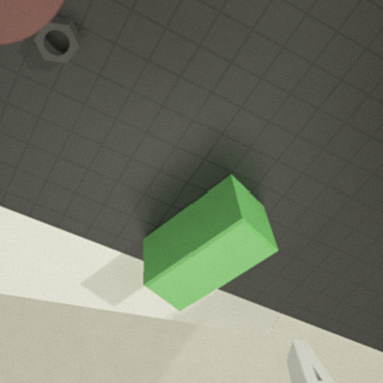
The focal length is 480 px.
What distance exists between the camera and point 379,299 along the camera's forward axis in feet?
1.009

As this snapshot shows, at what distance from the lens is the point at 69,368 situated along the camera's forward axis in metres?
1.468

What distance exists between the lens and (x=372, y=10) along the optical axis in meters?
0.201

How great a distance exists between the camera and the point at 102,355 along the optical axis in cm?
144.1

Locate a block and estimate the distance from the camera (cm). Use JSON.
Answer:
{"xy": [206, 244], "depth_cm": 22.2}

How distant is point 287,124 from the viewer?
0.754ft

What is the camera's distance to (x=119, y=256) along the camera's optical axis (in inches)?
10.71

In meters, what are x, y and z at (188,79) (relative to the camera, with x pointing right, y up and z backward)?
(-0.002, 0.050, -0.212)

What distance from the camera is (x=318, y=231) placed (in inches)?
10.66

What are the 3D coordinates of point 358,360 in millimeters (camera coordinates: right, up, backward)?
(501, -511, -1532)

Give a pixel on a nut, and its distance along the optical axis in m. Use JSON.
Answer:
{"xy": [53, 51], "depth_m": 0.194}

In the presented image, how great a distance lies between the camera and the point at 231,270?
23.2cm

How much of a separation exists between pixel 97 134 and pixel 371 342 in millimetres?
232
